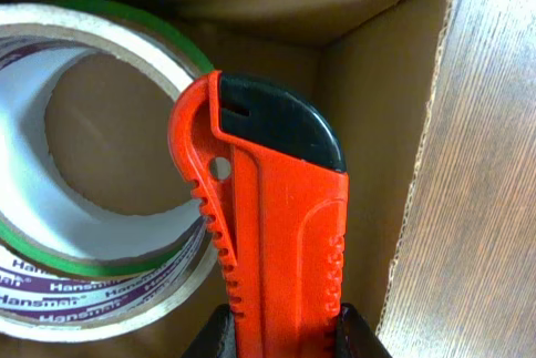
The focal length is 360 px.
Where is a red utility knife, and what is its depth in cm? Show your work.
Position in the image: (274, 208)
Edge pixels: (217, 247), (345, 210)
Size in pixels = √((345 - 217)² + (247 - 210)²) = 133 px
Physical size ≈ 2.8 cm
Depth = focal length · physical size / size in pixels = 360 · 2.8 / 133 = 7.6 cm
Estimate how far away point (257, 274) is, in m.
0.08
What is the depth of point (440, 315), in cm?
22.2
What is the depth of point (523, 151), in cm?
20.3
